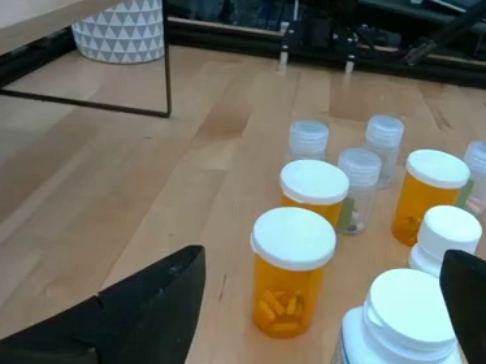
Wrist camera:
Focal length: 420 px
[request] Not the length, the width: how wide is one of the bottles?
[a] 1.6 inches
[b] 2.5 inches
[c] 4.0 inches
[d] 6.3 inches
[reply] [a] 1.6 inches
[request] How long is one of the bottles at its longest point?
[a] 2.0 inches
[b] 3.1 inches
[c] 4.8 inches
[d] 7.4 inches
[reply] [b] 3.1 inches
